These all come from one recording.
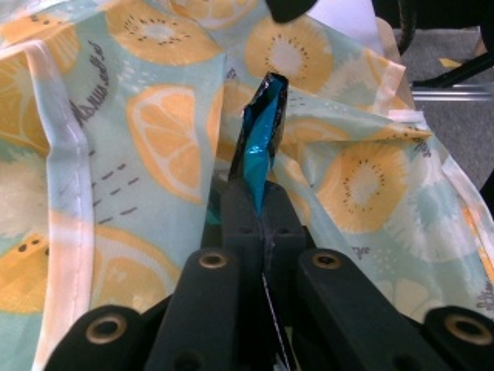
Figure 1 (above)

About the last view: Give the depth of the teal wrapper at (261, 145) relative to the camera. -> about 109 mm
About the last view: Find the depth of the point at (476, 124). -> about 1209 mm
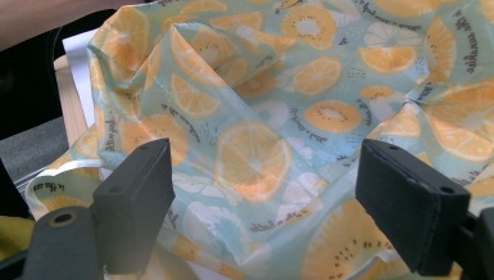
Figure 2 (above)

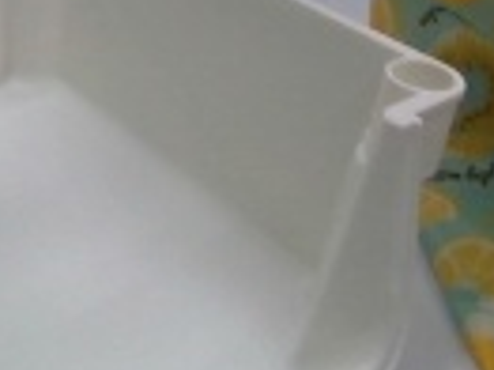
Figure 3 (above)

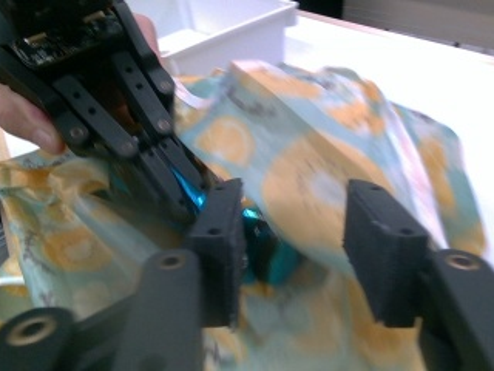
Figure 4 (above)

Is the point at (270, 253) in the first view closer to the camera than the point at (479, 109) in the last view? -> yes
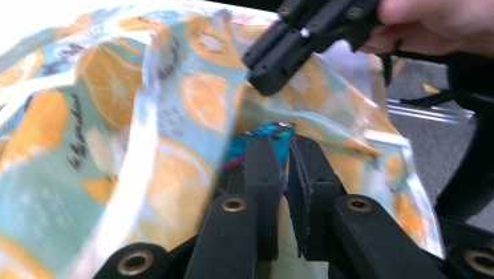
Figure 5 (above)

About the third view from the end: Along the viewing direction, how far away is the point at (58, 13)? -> about 318 mm
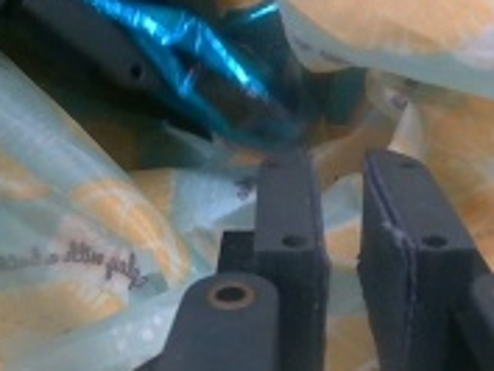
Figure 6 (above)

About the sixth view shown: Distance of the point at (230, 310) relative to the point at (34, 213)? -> about 74 mm
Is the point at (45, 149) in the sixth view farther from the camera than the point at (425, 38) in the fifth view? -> no
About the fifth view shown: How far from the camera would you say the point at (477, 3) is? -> about 182 mm
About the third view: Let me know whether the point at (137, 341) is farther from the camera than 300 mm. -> no
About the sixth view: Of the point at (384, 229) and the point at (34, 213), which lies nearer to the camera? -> the point at (384, 229)
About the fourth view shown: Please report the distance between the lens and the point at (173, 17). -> about 605 mm
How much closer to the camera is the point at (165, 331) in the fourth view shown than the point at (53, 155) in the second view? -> 1237 mm
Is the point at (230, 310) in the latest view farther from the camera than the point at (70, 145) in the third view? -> no
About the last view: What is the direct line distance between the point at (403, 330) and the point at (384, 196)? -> about 19 mm
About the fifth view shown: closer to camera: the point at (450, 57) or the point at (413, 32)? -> the point at (413, 32)
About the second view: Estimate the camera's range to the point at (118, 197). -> about 65 mm
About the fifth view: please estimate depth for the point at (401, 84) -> about 1386 mm
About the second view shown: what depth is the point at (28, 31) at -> about 361 mm
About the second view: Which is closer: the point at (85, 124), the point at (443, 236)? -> the point at (443, 236)
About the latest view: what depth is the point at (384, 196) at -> about 85 mm
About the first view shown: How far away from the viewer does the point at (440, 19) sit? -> about 1277 mm
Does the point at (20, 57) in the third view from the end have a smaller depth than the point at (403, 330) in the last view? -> no
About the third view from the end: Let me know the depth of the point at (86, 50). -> about 166 mm
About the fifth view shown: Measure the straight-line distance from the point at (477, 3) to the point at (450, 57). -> about 145 mm
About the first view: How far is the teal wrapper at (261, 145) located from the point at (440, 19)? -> about 1483 mm
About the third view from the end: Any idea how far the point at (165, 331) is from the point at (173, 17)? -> about 653 mm
